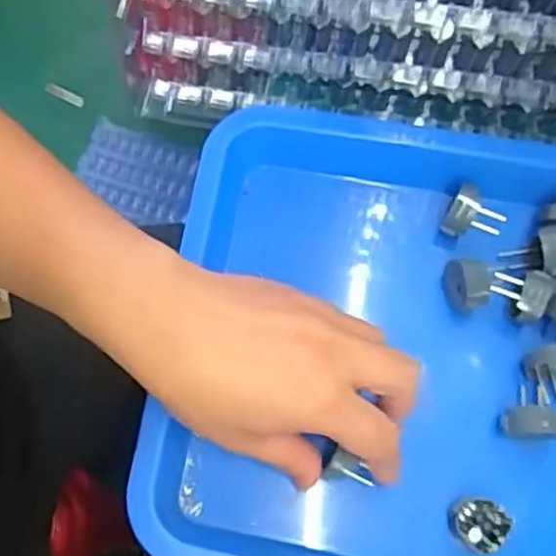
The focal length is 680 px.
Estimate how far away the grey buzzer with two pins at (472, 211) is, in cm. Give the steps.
Edge pixels: (441, 219), (506, 219)
True span: about 3.7 cm
Apparent span = 506 - 441 = 65 px
Distance from the camera = focal length * true span / apparent span = 680 * 3.7 / 65 = 38.7 cm
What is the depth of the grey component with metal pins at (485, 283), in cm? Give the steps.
Edge pixels: (441, 284), (523, 284)
True span: about 4.5 cm
Apparent span = 523 - 441 = 82 px
Distance from the camera = focal length * true span / apparent span = 680 * 4.5 / 82 = 37.3 cm
